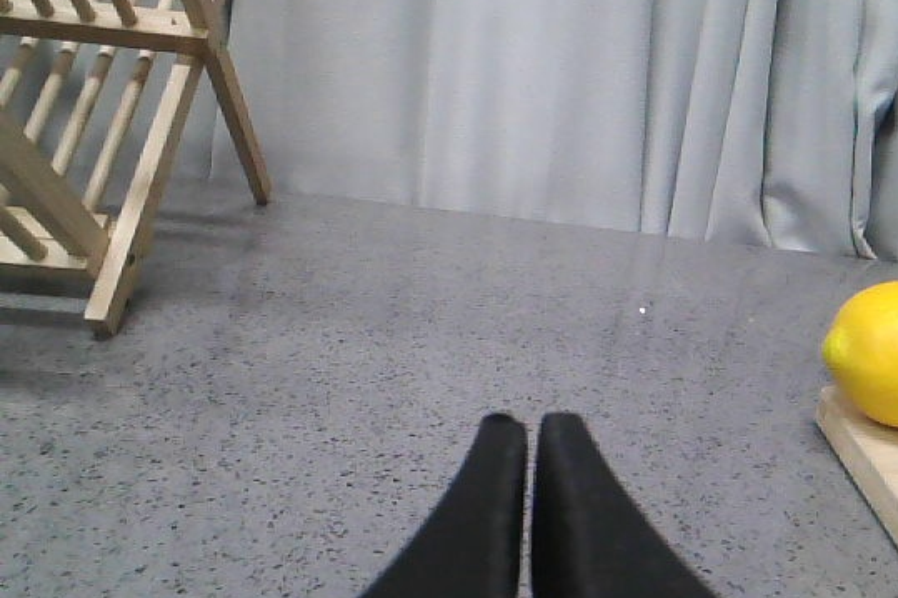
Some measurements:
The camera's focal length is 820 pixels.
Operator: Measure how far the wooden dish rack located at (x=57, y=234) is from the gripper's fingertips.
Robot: ~33.9 cm
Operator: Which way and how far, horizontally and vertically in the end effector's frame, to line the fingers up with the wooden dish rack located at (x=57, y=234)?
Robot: left 21.2 cm, down 5.8 cm
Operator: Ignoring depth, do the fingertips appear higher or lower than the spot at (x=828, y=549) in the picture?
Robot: higher
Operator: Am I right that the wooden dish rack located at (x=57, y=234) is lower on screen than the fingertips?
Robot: no
